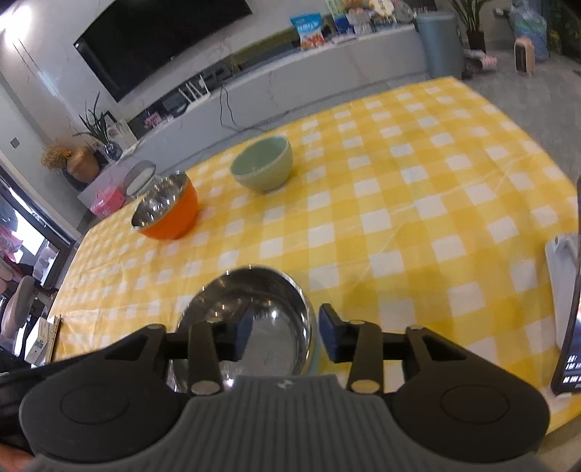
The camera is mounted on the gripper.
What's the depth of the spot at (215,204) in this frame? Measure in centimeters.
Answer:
44.0
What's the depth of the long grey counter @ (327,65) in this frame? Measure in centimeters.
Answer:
129.5
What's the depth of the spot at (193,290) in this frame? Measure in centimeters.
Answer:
33.9
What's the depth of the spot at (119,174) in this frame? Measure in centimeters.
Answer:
188.3
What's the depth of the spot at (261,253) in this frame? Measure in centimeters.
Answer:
32.6
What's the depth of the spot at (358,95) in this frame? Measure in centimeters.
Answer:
132.5
